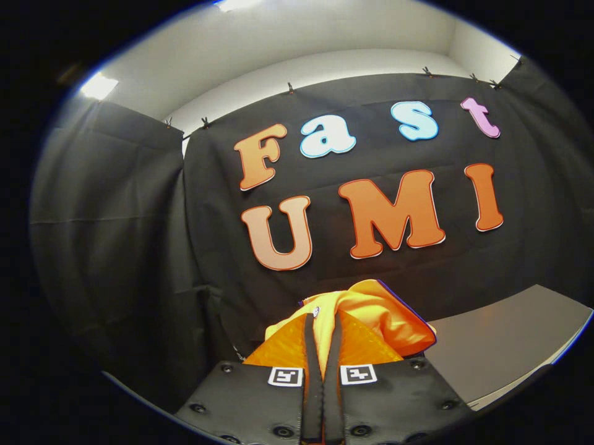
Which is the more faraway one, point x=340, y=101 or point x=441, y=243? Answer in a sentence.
That would be point x=340, y=101.
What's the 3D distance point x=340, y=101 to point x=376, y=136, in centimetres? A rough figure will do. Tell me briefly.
Roughly 37 cm.
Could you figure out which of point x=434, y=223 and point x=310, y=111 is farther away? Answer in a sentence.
It's point x=310, y=111.
